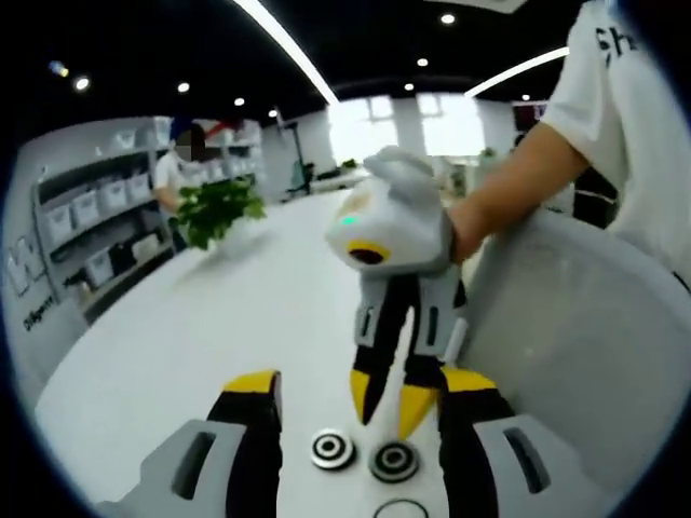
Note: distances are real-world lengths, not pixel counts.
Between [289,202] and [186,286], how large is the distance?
1.347 metres

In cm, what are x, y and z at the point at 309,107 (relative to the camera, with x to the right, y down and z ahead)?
(-97.9, -353.4, 418.6)

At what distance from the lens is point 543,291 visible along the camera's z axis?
0.553 feet

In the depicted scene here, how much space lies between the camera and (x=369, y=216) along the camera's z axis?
0.123m

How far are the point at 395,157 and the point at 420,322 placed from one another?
10.8cm

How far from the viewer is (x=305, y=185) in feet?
6.470

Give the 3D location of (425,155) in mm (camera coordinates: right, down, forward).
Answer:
(1554, -2337, 4334)

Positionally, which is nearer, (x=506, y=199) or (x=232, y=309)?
(x=506, y=199)

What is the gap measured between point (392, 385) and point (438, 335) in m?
0.129

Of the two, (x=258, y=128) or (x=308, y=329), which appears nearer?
(x=308, y=329)

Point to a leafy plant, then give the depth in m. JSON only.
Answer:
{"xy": [215, 212], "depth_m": 0.630}

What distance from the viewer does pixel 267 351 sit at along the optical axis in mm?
308

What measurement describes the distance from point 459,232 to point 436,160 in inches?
196.36

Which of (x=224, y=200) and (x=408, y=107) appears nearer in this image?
(x=224, y=200)

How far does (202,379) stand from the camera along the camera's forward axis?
25.7 cm

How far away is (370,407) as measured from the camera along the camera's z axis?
0.161 metres

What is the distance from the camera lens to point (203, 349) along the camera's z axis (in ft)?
1.052

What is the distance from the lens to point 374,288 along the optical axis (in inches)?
7.45
